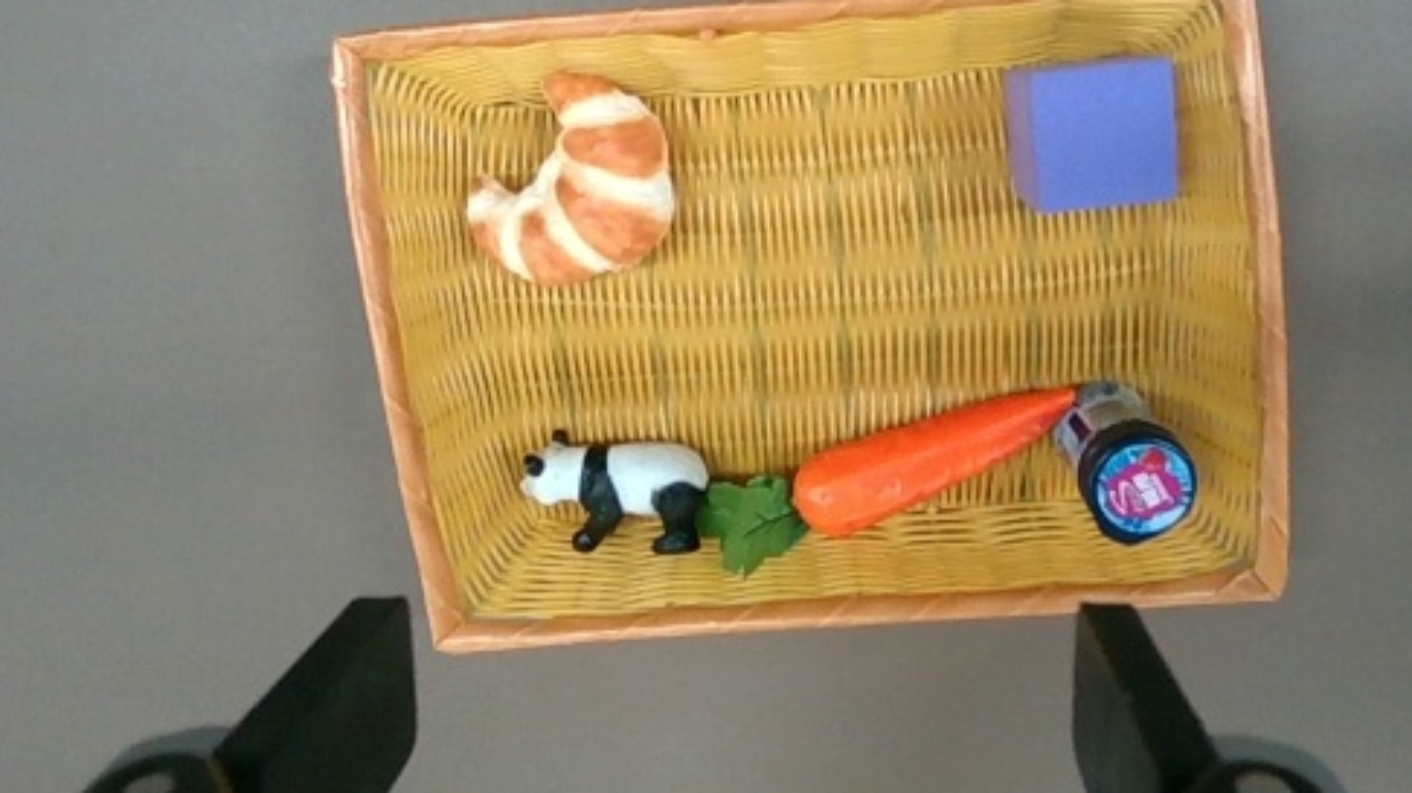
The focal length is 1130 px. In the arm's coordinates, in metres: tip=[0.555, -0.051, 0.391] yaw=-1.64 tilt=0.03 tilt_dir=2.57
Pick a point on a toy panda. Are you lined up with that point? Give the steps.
Toy panda: pixel (646, 477)
Where the gripper would land: (804, 282)
Error right in the image ≈ -0.077 m
Error up in the image ≈ -0.090 m
Image right, in the arm's axes = (cos(yaw), sin(yaw)) = (cos(-1.64), sin(-1.64)) = (-0.069, -0.998)
Image up, in the arm's axes = (-sin(yaw), cos(yaw)) = (0.998, -0.069)
Move = error right × image right + error up × image up = -0.077 × (-0.069, -0.998) + (-0.090) × (0.998, -0.069) = (-0.085, 0.083) m
New position = tip + move = (0.555, -0.051) + (-0.085, 0.083) = (0.470, 0.032) m
Length of the move = √((-0.085)² + 0.083²) = 0.119 m
Lined up (within 0.02 m)? 0.119 ≥ 0.02, so no
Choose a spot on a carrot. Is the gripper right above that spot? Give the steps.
Carrot: pixel (858, 480)
Where the gripper would land: (804, 282)
Error right in the image ≈ 0.024 m
Error up in the image ≈ -0.091 m
Image right, in the arm's axes = (cos(yaw), sin(yaw)) = (cos(-1.64), sin(-1.64)) = (-0.069, -0.998)
Image up, in the arm's axes = (-sin(yaw), cos(yaw)) = (0.998, -0.069)
Move = error right × image right + error up × image up = 0.024 × (-0.069, -0.998) + (-0.091) × (0.998, -0.069) = (-0.092, -0.018) m
New position = tip + move = (0.555, -0.051) + (-0.092, -0.018) = (0.463, -0.069) m
Length of the move = √((-0.092)² + (-0.018)²) = 0.094 m
Lined up (within 0.02 m)? 0.094 ≥ 0.02, so no
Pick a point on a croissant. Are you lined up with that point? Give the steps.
Croissant: pixel (594, 210)
Where the gripper would land: (804, 282)
Error right in the image ≈ -0.092 m
Error up in the image ≈ 0.041 m
Image right, in the arm's axes = (cos(yaw), sin(yaw)) = (cos(-1.64), sin(-1.64)) = (-0.069, -0.998)
Image up, in the arm's axes = (-sin(yaw), cos(yaw)) = (0.998, -0.069)
Move = error right × image right + error up × image up = -0.092 × (-0.069, -0.998) + 0.041 × (0.998, -0.069) = (0.047, 0.089) m
New position = tip + move = (0.555, -0.051) + (0.047, 0.089) = (0.602, 0.038) m
Length of the move = √(0.047² + 0.089²) = 0.101 m
Lined up (within 0.02 m)? 0.101 ≥ 0.02, so no
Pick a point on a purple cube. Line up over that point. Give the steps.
Purple cube: pixel (1090, 129)
Where the gripper would land: (804, 282)
Error right in the image ≈ 0.123 m
Error up in the image ≈ 0.074 m
Image right, in the arm's axes = (cos(yaw), sin(yaw)) = (cos(-1.64), sin(-1.64)) = (-0.069, -0.998)
Image up, in the arm's axes = (-sin(yaw), cos(yaw)) = (0.998, -0.069)
Move = error right × image right + error up × image up = 0.123 × (-0.069, -0.998) + 0.074 × (0.998, -0.069) = (0.065, -0.128) m
New position = tip + move = (0.555, -0.051) + (0.065, -0.128) = (0.620, -0.179) m
Length of the move = √(0.065² + (-0.128)²) = 0.144 m
Lined up before moving (within 0.02 m)? 0.144 ≥ 0.02, so no
